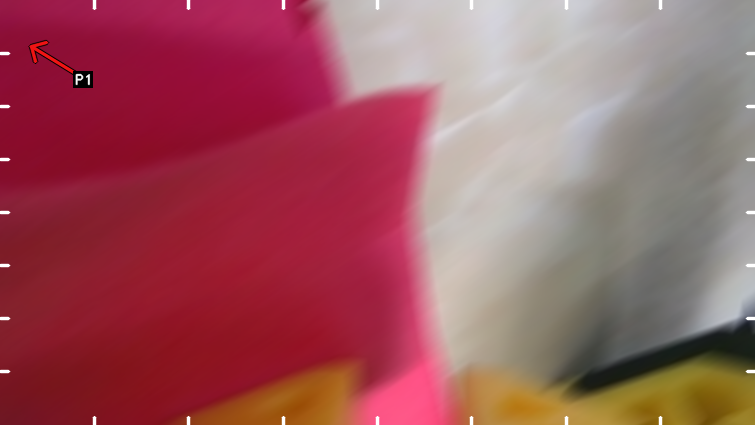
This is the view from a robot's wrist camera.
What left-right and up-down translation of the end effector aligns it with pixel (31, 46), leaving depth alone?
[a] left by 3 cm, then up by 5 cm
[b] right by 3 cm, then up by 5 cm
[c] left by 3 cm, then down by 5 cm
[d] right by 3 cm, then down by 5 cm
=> [a] left by 3 cm, then up by 5 cm
